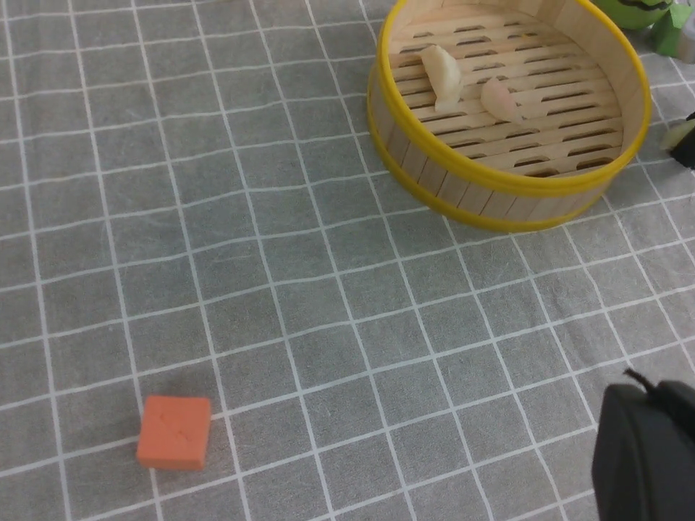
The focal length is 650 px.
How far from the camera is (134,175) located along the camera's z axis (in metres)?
0.496

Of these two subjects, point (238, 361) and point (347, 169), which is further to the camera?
point (347, 169)

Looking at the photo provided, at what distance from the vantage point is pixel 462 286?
500 mm

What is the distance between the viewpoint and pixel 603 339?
0.502m

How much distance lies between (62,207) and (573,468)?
1.326 ft

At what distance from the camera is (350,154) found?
534mm

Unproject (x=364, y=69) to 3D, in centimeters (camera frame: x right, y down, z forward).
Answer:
(1.5, -16.7, 57.5)

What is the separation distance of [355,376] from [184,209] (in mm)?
175

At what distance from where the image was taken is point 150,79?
535mm

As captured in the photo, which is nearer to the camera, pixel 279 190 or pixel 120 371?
pixel 120 371

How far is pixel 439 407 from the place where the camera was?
454 millimetres

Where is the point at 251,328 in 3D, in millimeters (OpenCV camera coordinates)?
(-66, 47, 458)

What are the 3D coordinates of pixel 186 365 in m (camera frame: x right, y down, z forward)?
(-0.106, 0.069, 0.440)

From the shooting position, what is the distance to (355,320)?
0.472 metres

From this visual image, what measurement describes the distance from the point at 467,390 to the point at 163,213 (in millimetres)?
254

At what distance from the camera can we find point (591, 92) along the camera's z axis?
55.7 cm

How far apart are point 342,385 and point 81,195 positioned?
9.05 inches

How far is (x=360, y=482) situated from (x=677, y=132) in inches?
16.27

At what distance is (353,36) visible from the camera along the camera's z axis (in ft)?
1.934

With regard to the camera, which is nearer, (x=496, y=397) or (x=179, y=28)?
(x=496, y=397)
